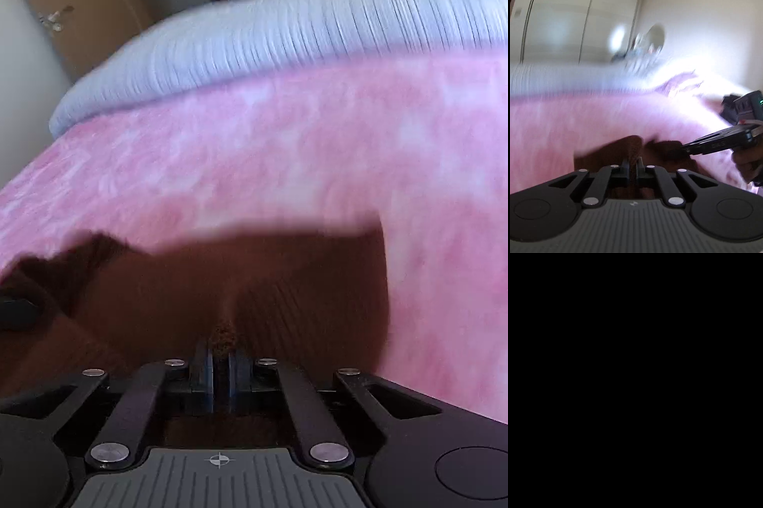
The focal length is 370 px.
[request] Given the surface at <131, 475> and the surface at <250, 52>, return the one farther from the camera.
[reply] the surface at <250, 52>
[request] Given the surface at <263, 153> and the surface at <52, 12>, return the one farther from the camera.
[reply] the surface at <52, 12>
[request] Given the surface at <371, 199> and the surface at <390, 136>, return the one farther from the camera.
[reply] the surface at <390, 136>
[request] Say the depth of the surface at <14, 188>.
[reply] 0.731 metres
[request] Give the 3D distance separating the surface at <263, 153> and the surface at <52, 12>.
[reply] 1.779 metres
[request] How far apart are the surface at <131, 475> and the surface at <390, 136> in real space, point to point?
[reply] 0.368 metres
